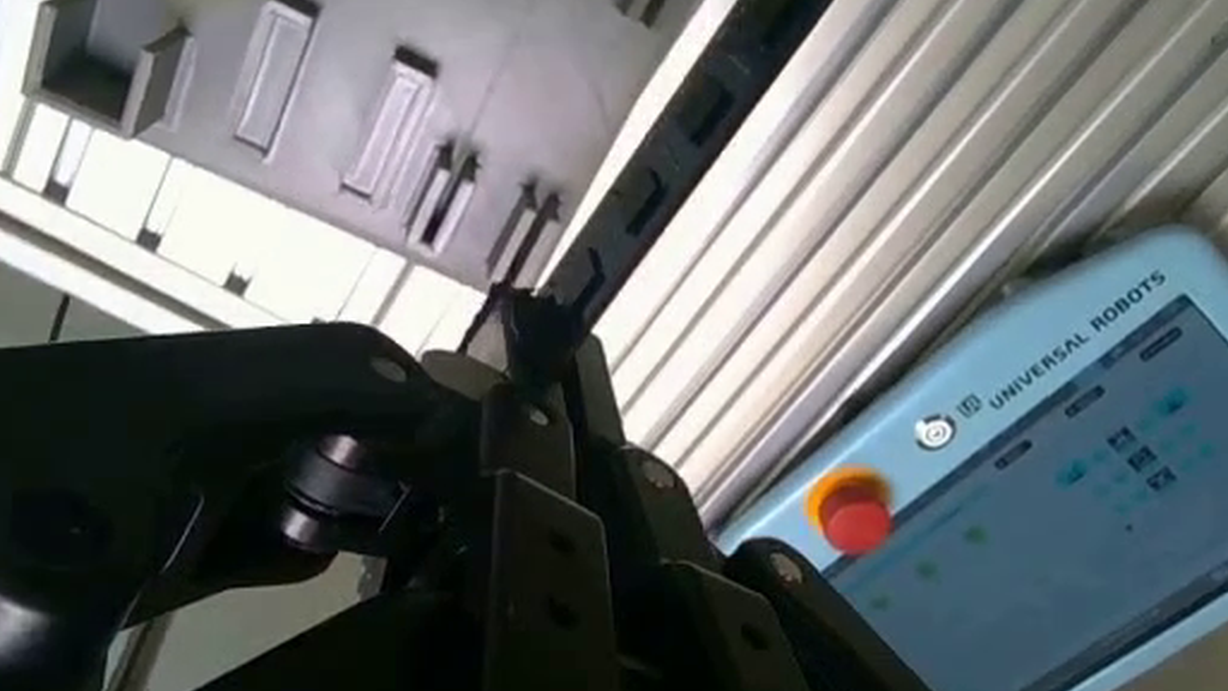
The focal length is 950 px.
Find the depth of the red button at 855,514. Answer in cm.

~40.4 centimetres.

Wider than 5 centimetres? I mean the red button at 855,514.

No.

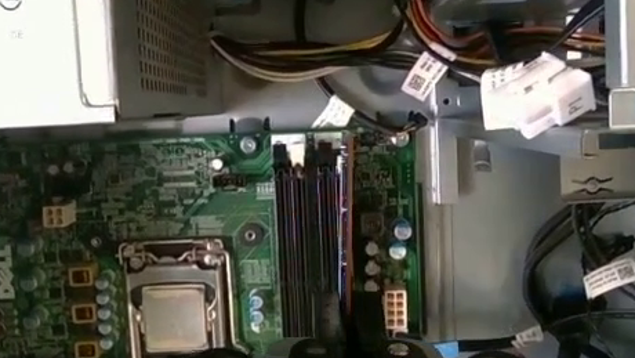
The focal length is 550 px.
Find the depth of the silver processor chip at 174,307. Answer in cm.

~26.1 centimetres.

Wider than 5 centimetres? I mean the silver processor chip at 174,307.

No.

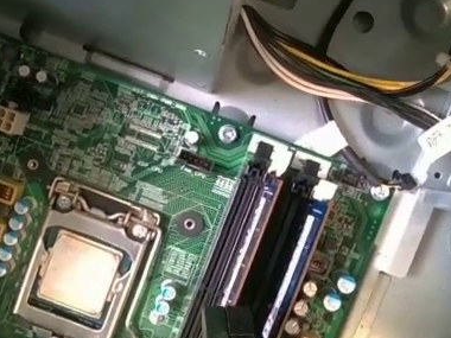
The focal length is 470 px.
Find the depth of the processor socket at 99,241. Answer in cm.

~20.7 centimetres.

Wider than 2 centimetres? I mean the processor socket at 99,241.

Yes.

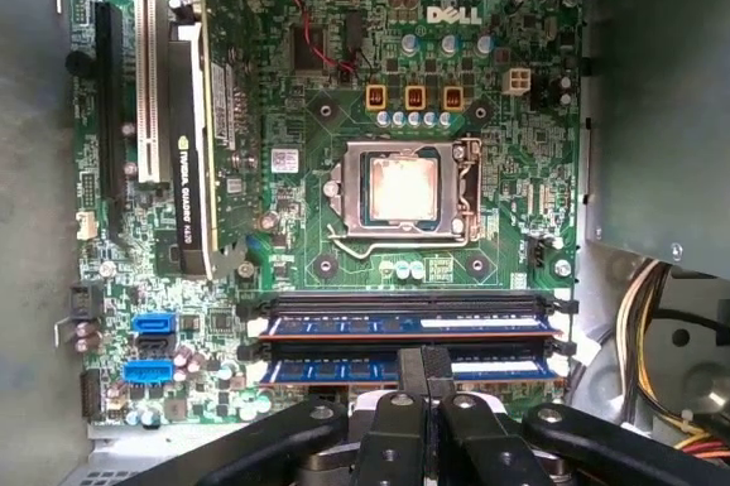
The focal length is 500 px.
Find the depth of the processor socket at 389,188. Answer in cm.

~23.9 centimetres.

